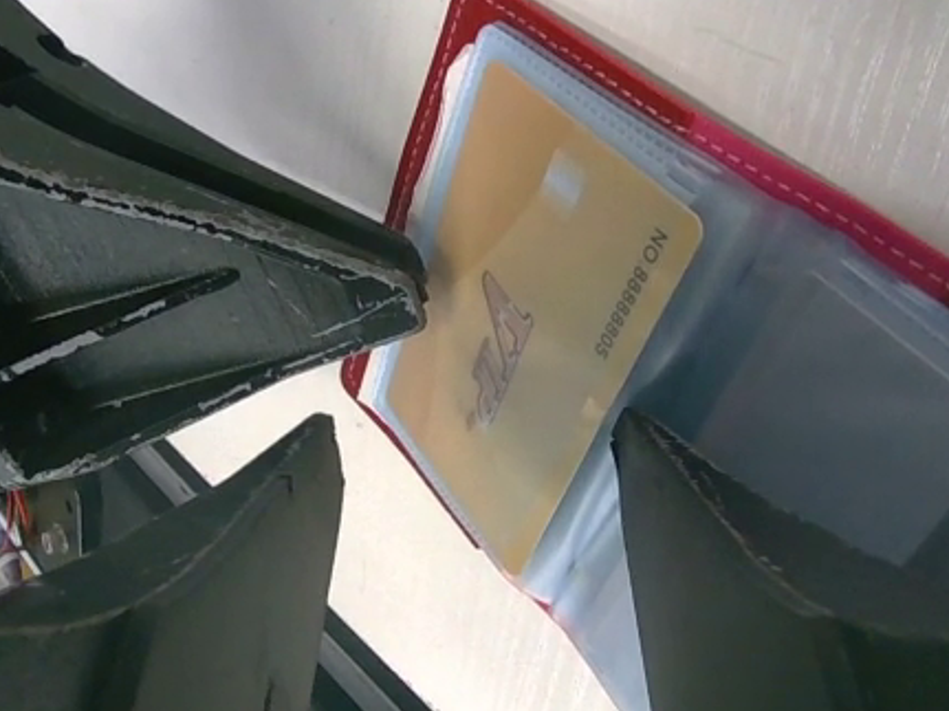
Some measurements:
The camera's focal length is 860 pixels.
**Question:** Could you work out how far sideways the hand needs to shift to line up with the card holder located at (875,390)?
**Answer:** Right by 5.6 cm

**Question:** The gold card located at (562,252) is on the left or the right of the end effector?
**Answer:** Right

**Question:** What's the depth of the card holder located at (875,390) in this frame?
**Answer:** 12.0 cm

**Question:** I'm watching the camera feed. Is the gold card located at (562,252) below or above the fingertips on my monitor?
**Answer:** Above

